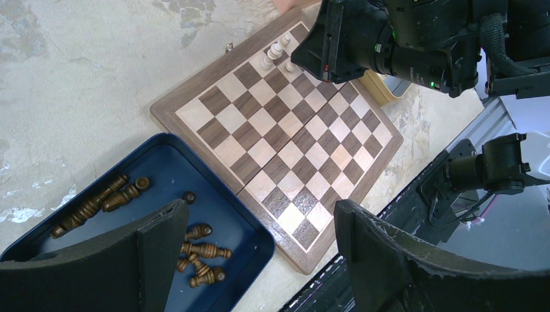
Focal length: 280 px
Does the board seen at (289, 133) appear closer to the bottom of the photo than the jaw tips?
no
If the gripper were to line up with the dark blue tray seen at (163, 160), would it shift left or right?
left
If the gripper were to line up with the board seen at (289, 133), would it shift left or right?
right
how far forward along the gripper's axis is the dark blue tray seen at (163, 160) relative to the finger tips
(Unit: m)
0.140 m
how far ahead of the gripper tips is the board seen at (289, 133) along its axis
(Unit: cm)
20.6 cm
